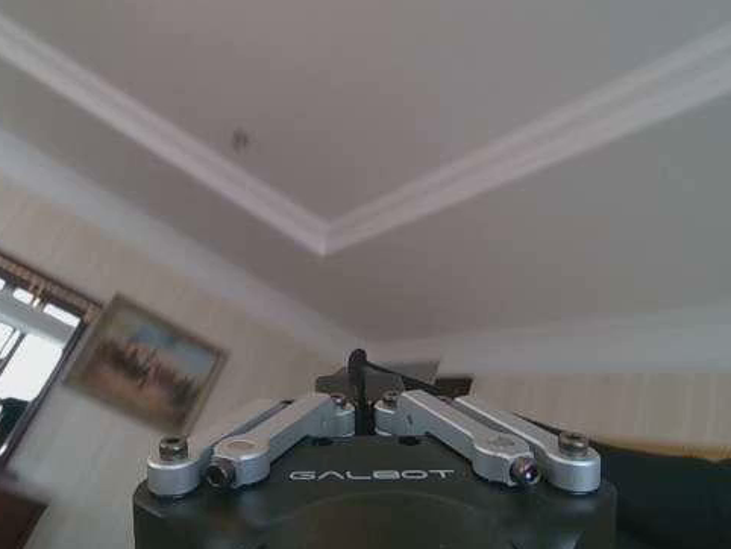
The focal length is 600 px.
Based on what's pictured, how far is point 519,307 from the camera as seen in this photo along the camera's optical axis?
113.69 inches

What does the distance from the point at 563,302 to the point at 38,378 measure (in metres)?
2.69

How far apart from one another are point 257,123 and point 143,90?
546mm

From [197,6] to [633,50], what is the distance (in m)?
1.34

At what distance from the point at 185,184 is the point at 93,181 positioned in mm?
773

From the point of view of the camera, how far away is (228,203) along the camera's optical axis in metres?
2.99

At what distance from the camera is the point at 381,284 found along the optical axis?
3.23 m

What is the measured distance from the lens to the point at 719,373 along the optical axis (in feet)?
7.21

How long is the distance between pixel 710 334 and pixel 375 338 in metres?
2.17

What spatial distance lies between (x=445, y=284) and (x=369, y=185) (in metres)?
0.66

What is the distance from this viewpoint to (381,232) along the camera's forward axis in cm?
267.3

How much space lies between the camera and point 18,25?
2.37 m

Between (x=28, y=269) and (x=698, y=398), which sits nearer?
(x=698, y=398)

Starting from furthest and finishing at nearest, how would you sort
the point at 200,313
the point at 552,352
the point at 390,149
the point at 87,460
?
the point at 200,313 > the point at 87,460 > the point at 552,352 > the point at 390,149

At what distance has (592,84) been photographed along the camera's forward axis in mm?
1707

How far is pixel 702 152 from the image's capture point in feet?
5.41

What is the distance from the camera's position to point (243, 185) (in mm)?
2905

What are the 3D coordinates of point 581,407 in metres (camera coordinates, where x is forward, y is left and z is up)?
(2.596, -0.899, -0.552)

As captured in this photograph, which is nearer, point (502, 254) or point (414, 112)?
point (414, 112)

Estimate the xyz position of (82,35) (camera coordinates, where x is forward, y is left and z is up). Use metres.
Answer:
(2.287, 1.140, 0.965)

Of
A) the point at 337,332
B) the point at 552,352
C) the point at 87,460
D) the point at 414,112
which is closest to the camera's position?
the point at 414,112

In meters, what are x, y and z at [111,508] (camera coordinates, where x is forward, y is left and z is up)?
(3.257, 1.404, -1.295)
